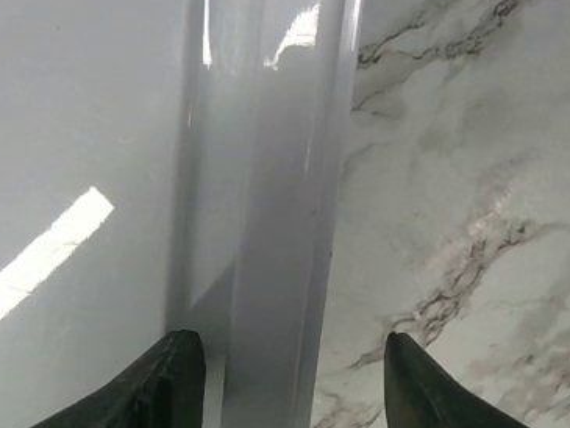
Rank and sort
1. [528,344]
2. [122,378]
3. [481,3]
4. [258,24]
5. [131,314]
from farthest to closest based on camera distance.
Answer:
[528,344] → [481,3] → [131,314] → [258,24] → [122,378]

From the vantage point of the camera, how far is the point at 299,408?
0.16 m

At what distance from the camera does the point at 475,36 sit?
0.28 m

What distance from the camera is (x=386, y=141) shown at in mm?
291

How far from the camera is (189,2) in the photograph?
0.16 m

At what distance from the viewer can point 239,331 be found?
15.8 cm

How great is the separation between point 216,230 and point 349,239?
14.7 centimetres

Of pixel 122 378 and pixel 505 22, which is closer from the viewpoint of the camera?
pixel 122 378

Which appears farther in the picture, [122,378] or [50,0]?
[50,0]

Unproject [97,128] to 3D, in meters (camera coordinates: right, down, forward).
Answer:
(-0.043, -0.019, 0.161)

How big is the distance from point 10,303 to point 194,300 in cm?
4.6

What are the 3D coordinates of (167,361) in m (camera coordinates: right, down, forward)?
(-0.021, 0.027, 0.123)

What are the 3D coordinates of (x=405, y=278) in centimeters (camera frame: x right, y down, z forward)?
(5.4, 2.9, 30.0)

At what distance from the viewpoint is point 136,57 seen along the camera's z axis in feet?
0.52

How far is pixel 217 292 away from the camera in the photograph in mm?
159

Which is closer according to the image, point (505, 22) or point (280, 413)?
point (280, 413)

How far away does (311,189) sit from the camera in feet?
0.49

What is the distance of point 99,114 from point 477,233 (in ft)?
0.62

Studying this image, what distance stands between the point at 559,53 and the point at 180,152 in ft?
0.64

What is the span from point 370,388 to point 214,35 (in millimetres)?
204

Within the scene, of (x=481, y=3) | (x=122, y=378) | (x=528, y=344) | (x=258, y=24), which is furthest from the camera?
(x=528, y=344)

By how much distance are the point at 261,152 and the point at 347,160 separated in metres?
0.15

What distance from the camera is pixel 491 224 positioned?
0.30 m
